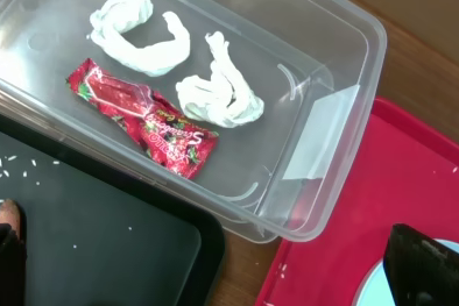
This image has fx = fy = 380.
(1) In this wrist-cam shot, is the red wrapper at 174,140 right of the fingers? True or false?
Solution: false
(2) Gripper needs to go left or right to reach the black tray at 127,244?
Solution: left
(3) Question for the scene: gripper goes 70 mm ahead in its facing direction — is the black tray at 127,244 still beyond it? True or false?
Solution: true
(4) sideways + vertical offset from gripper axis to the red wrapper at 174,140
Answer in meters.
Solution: left by 0.025, down by 0.092
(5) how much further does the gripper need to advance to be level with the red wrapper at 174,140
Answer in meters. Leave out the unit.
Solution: 0.207
